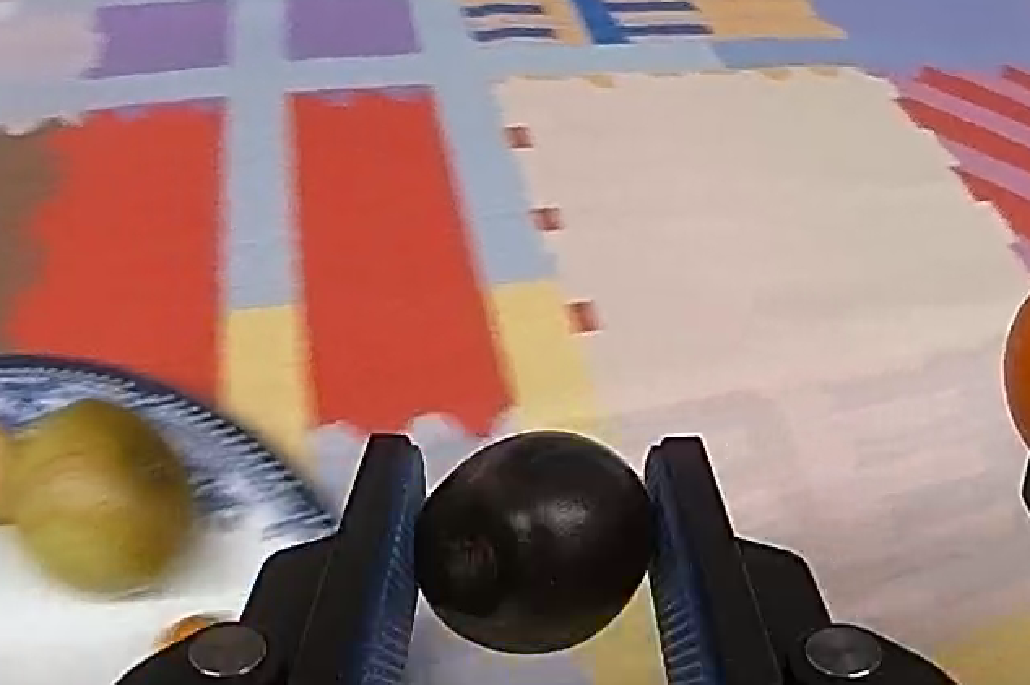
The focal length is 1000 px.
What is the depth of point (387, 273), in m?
0.331
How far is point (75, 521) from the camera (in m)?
0.202
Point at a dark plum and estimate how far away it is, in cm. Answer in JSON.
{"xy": [538, 542], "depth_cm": 10.4}
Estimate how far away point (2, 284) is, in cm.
30.9
